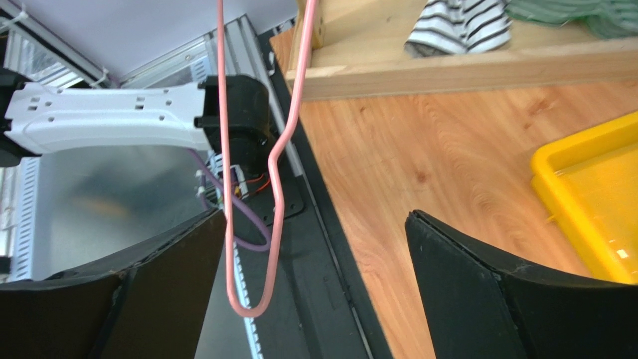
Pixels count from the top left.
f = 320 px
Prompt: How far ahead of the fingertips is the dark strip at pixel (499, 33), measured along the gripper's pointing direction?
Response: Around 32.7 centimetres to go.

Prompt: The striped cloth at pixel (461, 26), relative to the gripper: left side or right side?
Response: Right, judging by the image.

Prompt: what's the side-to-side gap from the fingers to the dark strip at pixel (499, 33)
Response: 23.9 centimetres right, roughly.

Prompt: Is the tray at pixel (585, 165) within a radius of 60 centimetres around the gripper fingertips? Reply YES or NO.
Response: YES

